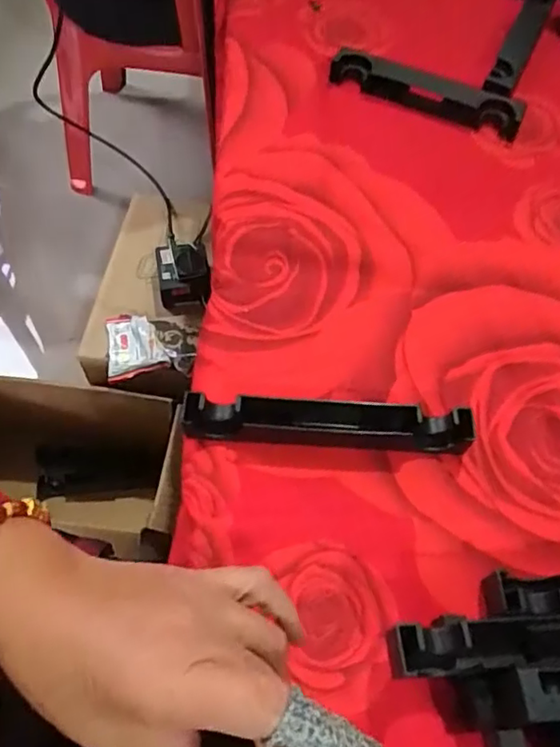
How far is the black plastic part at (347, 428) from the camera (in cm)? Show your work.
Edge pixels: (183, 414), (475, 433)
Physical size: about 20.2 cm
Size in the image = sqrt((475 - 183)^2 + (433 - 414)^2) = 293 px
Focal length: about 580 px
Depth = focal length * physical size / size in the image = 580 * 20.2 / 293 = 40.0 cm
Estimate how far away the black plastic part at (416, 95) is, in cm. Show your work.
Edge pixels: (330, 61), (520, 123)
Physical size: about 20.2 cm
Size in the image = sqrt((520 - 330)^2 + (123 - 61)^2) = 200 px
Depth = focal length * physical size / size in the image = 580 * 20.2 / 200 = 58.6 cm
